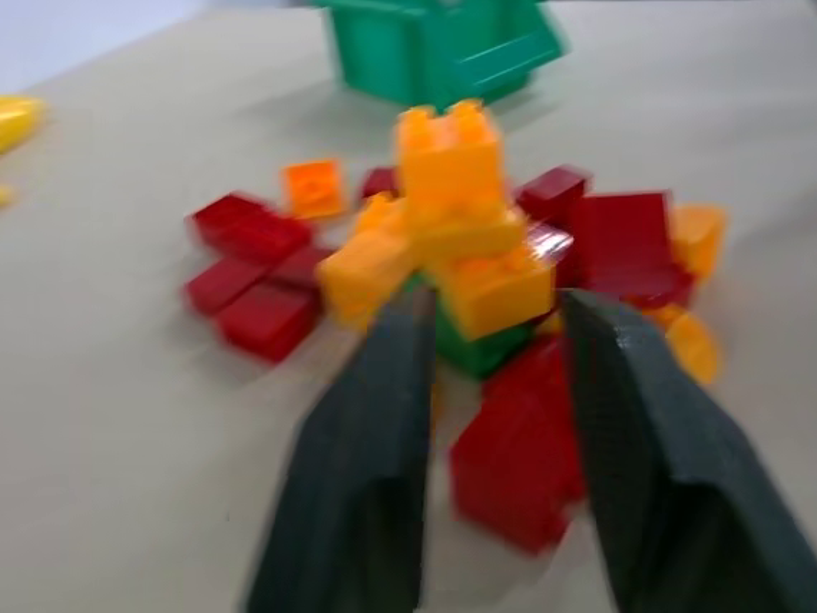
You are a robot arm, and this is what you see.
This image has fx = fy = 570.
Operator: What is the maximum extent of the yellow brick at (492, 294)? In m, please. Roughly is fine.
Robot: The object referred to as the yellow brick at (492, 294) is roughly 0.04 m long.
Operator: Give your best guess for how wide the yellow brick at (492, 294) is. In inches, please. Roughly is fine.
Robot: A grasp on the yellow brick at (492, 294) requires a jaw opening of about 1 in.
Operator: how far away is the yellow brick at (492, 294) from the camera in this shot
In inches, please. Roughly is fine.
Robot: The yellow brick at (492, 294) is at a depth of 7 in.
